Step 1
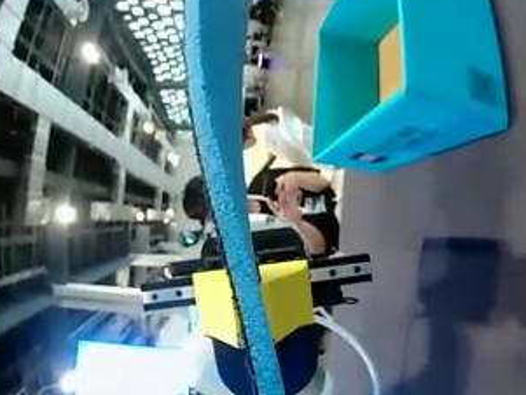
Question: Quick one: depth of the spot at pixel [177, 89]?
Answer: 797 cm

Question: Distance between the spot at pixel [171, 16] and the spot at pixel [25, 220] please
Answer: 505 cm

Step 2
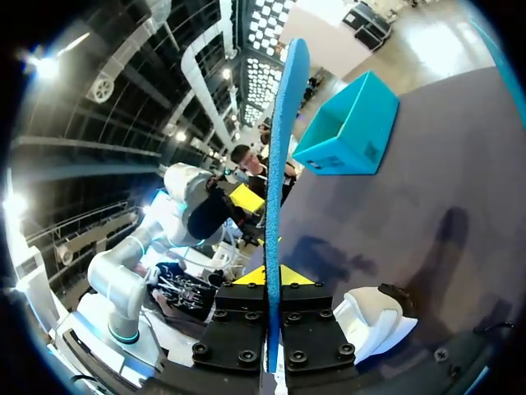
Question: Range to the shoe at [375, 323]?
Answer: 12 cm

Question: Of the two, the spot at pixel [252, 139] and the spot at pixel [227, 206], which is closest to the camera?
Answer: the spot at pixel [227, 206]

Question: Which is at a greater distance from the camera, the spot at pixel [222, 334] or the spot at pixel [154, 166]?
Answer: the spot at pixel [154, 166]

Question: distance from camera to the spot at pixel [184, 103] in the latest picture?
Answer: 527 cm

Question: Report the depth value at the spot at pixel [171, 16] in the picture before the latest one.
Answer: 713 cm

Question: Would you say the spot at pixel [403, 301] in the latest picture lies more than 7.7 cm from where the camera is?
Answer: yes

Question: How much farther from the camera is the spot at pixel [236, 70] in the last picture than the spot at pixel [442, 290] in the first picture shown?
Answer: 568 cm

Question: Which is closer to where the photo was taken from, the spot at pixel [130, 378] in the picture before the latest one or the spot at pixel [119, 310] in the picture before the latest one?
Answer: the spot at pixel [130, 378] in the picture before the latest one

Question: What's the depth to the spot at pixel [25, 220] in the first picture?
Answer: 579 cm

